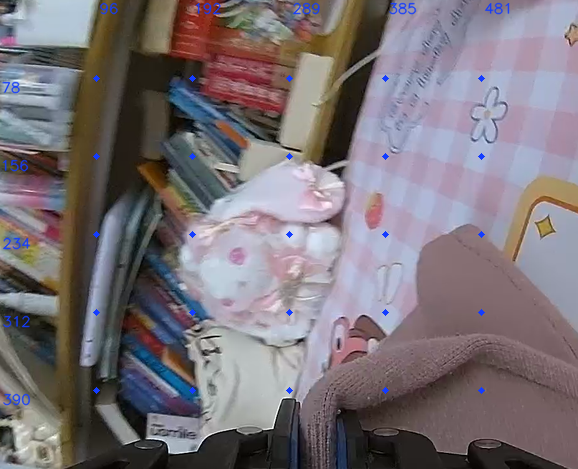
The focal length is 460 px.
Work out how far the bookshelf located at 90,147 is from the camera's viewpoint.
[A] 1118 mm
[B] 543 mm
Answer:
[B] 543 mm
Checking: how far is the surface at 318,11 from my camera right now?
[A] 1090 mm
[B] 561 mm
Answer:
[B] 561 mm
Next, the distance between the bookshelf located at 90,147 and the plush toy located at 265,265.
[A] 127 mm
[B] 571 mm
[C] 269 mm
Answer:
[C] 269 mm
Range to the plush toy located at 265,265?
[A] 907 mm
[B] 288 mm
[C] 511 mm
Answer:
[C] 511 mm
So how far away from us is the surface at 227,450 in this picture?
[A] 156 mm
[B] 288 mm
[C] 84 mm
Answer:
[C] 84 mm
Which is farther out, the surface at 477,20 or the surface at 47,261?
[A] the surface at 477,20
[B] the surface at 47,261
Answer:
[B] the surface at 47,261
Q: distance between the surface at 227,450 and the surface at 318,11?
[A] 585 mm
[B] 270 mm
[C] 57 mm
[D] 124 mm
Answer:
[A] 585 mm
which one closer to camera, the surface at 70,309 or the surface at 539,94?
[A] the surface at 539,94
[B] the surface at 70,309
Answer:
[A] the surface at 539,94
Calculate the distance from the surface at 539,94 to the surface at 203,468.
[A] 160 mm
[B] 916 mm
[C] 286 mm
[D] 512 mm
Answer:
[C] 286 mm
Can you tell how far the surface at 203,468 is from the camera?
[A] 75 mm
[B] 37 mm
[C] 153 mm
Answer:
[A] 75 mm
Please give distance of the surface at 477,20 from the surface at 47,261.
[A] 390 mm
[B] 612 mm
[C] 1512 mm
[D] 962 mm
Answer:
[B] 612 mm
